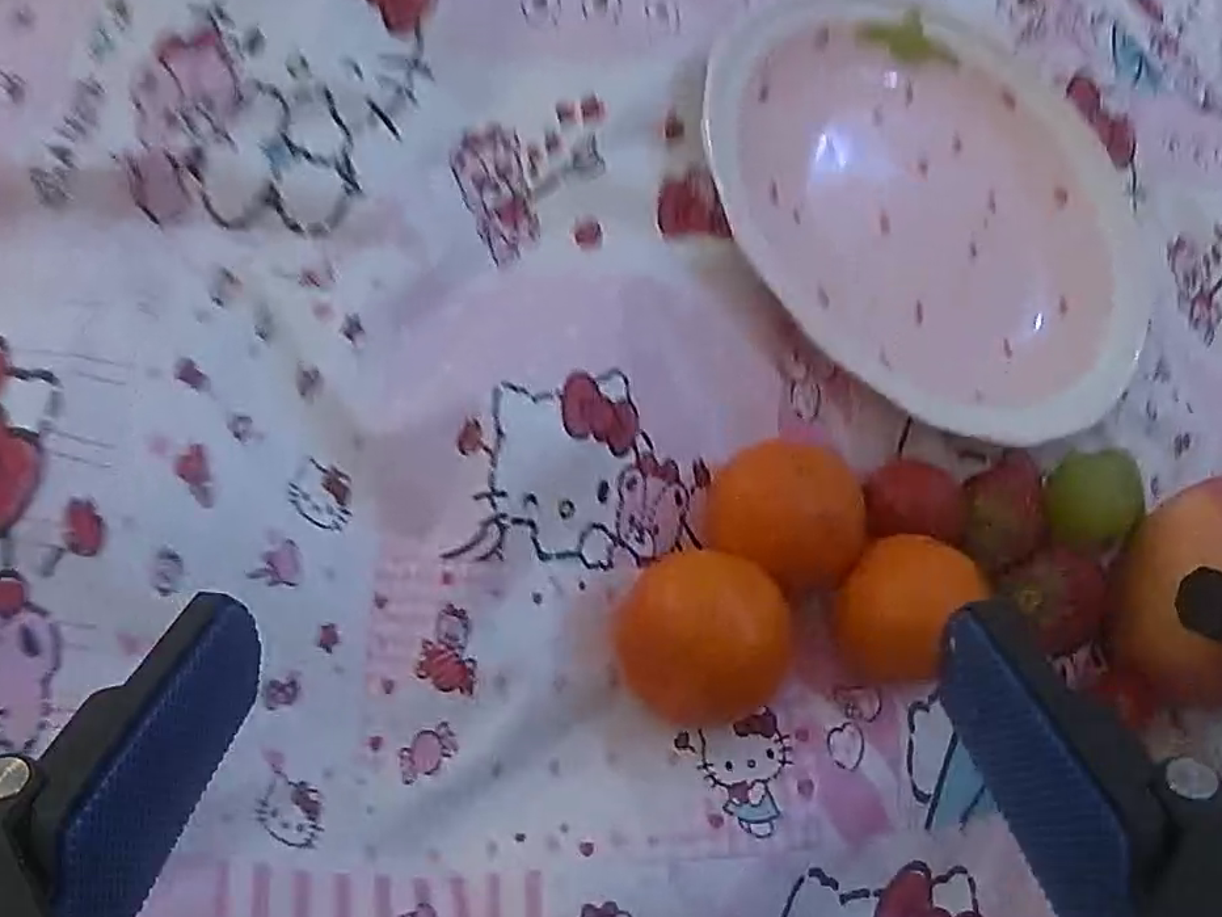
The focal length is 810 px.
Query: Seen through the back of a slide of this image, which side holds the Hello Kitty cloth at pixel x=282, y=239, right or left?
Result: right
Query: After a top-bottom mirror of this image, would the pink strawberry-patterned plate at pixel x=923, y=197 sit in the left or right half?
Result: right
